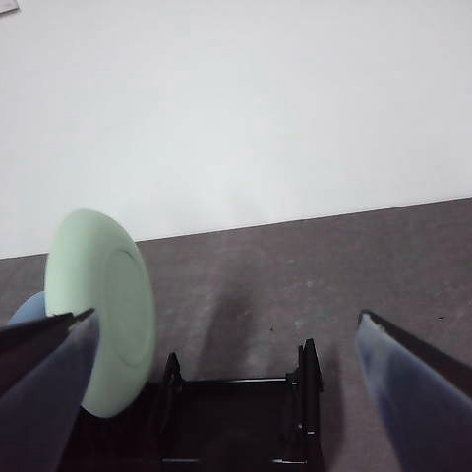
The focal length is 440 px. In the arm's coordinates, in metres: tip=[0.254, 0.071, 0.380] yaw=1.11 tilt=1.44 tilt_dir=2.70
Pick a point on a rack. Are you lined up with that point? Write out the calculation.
Rack: at (241, 414)
Where the gripper would land if lowered straight down: below the image
Offset right in the image ≈ -0.050 m
Offset up in the image ≈ 0.256 m
Image right, in the arm's axes = (cos(yaw), sin(yaw)) = (cos(1.11), sin(1.11)) = (0.445, 0.896)
Image up, in the arm's axes = (-sin(yaw), cos(yaw)) = (-0.896, 0.445)
Move = offset right × image right + offset up × image up = -0.050 × (0.445, 0.896) + 0.256 × (-0.896, 0.445) = (-0.252, 0.069) m
Target = tip + move = (0.254, 0.071) + (-0.252, 0.069) = (0.002, 0.140) m
Distance to move = √((-0.252)² + 0.069²) = 0.261 m
Lined up (within 0.02 m)? 0.261 ≥ 0.02, so no
